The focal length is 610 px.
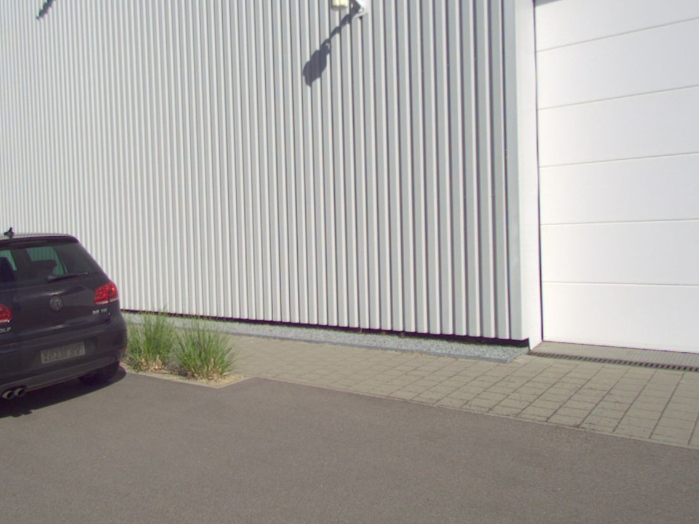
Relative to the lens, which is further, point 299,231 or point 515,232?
point 299,231

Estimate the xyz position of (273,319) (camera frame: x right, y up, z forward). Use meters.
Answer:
(-1.03, -0.75, 8.22)

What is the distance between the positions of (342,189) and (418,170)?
1.00 meters

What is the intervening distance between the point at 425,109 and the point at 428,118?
5.5 inches

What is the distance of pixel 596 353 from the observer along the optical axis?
688 centimetres

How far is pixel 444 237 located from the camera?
6.92 metres

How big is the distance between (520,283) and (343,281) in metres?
2.07

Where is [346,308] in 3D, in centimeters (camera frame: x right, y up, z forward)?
(-5, -55, 761)

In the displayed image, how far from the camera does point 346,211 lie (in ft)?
24.8

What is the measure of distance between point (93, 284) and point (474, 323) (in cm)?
395

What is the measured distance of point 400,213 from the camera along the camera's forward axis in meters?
7.19

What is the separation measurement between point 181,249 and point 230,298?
121cm

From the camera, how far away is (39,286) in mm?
4420

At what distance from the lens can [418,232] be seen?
711 centimetres

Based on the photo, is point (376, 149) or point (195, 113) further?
point (195, 113)

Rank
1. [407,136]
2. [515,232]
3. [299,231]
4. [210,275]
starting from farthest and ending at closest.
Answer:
[210,275] > [299,231] > [407,136] > [515,232]

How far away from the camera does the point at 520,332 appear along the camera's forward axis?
21.5 feet

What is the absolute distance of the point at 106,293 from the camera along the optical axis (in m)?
5.01

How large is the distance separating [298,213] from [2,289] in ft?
13.9

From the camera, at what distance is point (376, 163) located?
23.9ft

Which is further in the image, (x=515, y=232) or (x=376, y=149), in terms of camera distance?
(x=376, y=149)

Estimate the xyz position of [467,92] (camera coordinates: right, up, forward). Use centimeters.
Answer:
(121, 173, 670)

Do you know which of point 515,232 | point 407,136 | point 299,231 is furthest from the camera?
point 299,231
